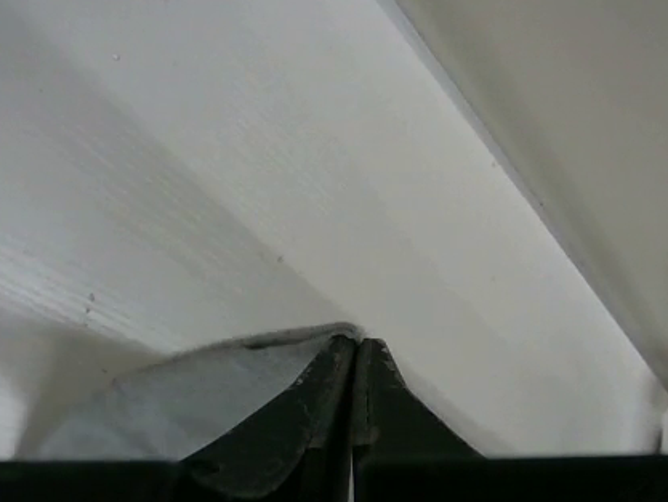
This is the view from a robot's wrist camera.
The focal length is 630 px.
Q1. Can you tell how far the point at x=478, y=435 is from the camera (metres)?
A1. 0.416 metres

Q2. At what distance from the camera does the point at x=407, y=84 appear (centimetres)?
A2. 38.7 centimetres

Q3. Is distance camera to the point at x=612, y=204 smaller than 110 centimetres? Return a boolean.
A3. True

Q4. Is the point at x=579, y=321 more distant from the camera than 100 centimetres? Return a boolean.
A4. False

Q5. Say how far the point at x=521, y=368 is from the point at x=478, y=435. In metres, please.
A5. 0.074 metres

